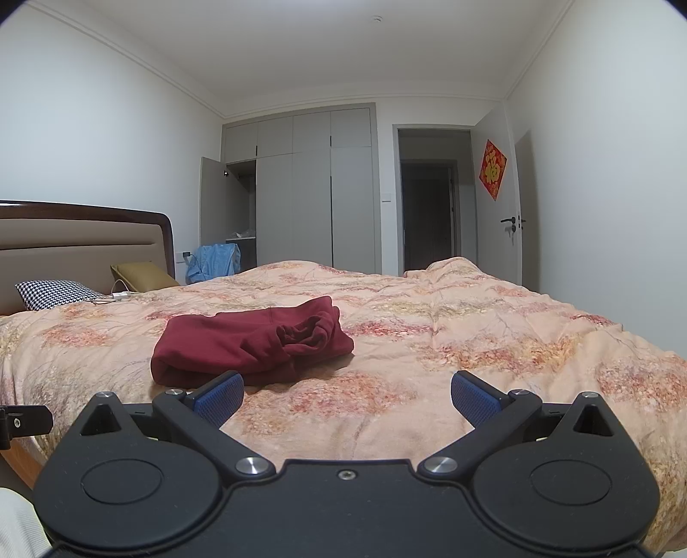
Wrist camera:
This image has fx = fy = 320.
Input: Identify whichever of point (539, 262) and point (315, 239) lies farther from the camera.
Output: Point (315, 239).
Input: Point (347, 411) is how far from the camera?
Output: 0.30 meters.
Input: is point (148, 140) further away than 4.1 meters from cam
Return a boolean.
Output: False
